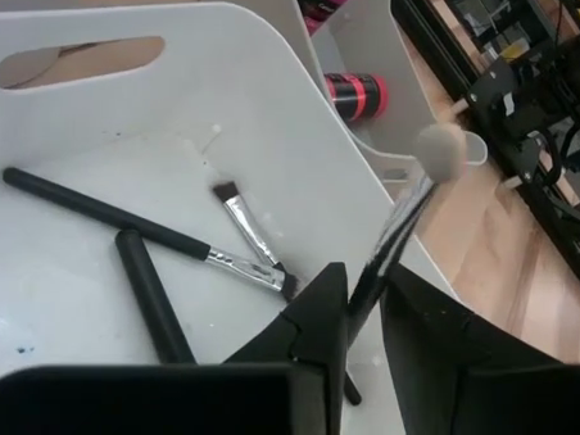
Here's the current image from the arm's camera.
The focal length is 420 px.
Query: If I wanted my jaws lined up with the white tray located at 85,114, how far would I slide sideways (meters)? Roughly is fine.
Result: My estimate is 0.11 m left.
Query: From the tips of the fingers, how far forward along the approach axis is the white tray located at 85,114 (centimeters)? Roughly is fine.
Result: 7 cm forward.
